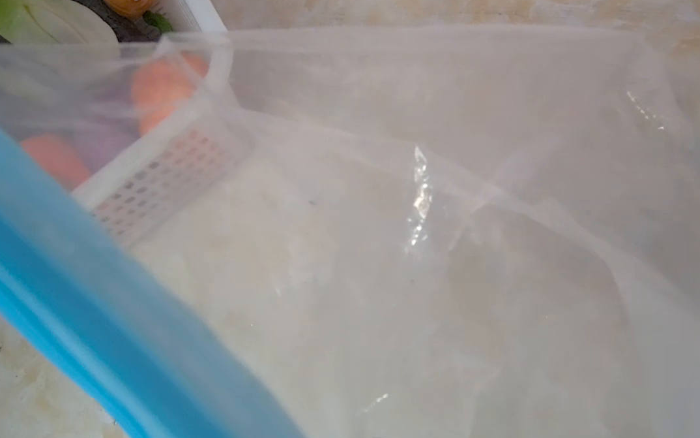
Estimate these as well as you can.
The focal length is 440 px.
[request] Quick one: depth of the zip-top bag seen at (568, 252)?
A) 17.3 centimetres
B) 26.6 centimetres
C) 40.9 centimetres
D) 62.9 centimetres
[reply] B)
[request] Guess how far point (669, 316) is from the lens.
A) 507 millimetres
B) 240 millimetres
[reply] B)
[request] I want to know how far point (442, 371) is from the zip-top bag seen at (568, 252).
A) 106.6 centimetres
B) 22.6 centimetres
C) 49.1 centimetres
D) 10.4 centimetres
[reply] D)
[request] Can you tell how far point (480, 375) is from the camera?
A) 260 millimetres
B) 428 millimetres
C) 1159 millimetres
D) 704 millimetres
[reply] A)
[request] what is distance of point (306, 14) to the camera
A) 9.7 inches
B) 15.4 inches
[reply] B)
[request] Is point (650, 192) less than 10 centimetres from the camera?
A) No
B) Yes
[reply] A)
